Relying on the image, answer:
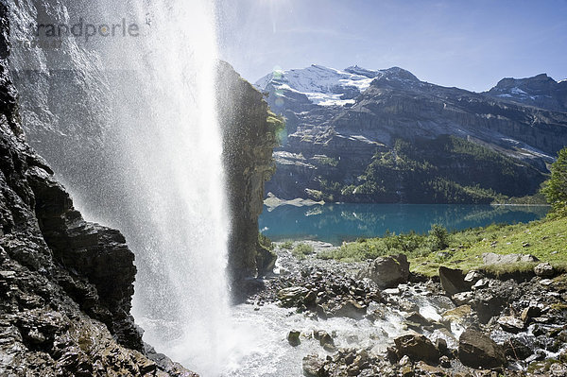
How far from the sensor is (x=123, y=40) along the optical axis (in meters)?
18.3

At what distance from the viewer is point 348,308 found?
17.5 meters

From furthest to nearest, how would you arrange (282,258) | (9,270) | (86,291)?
(282,258)
(86,291)
(9,270)

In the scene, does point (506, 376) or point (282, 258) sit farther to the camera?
point (282, 258)

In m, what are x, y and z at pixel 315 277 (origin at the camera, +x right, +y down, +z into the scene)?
(2.75, 7.70, 24.78)

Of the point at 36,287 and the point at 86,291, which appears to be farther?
the point at 86,291

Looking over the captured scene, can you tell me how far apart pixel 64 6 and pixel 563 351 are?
25.8 m

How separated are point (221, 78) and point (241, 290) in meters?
18.4

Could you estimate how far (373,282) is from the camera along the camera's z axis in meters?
22.9

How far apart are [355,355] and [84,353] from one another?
9746 mm

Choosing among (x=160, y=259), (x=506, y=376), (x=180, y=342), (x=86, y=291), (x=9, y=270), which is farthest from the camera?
(x=160, y=259)

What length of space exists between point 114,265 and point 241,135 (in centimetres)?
2067

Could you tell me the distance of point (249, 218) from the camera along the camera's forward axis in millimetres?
27938

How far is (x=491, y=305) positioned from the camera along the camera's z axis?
559 inches

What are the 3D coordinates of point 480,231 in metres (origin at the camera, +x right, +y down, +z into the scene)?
(28.10, 6.07, 40.75)

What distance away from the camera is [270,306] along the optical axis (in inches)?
763

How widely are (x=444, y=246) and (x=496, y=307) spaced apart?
67.8 feet

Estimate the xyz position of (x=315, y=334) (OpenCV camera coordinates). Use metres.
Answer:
(1.59, 7.35, 14.33)

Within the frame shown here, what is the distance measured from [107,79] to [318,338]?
18.7m

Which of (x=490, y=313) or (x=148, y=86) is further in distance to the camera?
(x=148, y=86)

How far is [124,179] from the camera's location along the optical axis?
1652 cm

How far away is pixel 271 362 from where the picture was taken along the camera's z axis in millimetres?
12312

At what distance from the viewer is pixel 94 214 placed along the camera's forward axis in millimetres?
14906
